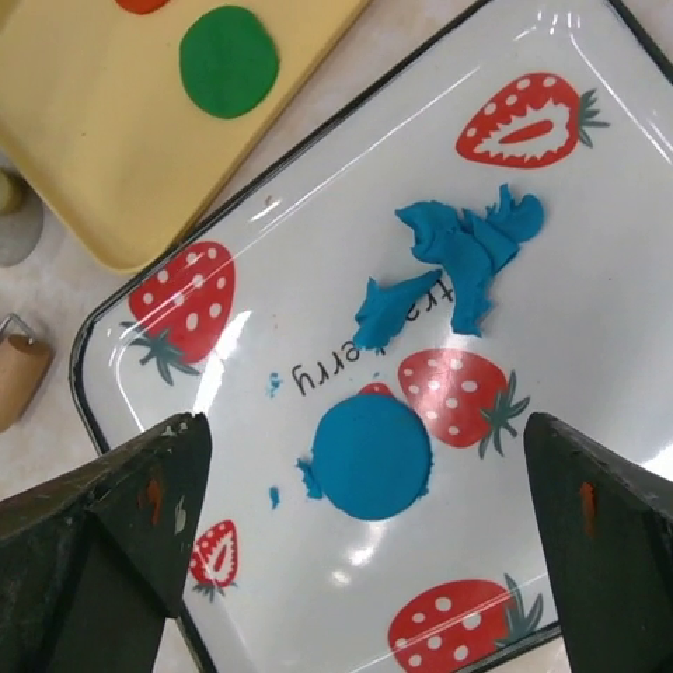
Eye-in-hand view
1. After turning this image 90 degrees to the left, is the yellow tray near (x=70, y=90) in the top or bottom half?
Bottom
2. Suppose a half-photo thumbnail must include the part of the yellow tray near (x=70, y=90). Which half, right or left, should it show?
Left
